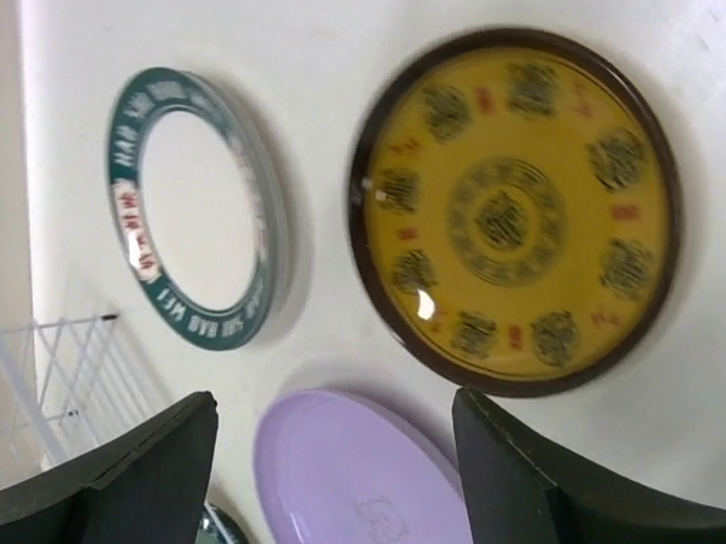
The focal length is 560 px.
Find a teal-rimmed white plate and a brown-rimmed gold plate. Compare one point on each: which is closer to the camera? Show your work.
Teal-rimmed white plate: pixel (195, 225), depth ≈ 37.5 cm
Brown-rimmed gold plate: pixel (515, 210), depth ≈ 22.9 cm
Depths: 22.9 < 37.5
Closer: brown-rimmed gold plate
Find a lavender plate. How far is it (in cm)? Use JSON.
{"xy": [372, 523], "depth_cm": 36.6}
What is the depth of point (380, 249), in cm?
27.3
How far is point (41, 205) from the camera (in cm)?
57.5
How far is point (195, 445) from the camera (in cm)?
12.8
